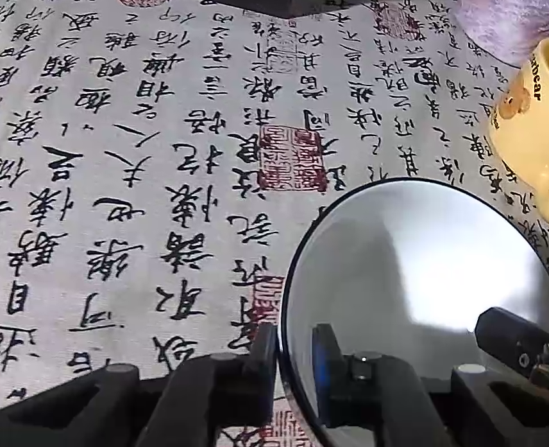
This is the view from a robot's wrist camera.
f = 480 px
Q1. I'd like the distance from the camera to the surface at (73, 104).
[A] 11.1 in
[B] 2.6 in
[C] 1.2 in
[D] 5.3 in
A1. A

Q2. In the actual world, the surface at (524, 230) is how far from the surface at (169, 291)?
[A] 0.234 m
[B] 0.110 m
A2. A

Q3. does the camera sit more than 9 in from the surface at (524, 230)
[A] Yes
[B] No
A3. A

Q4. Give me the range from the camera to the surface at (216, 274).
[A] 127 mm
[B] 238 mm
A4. B

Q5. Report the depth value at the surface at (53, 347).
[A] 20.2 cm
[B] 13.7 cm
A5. A

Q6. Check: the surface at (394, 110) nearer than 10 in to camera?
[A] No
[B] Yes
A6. A

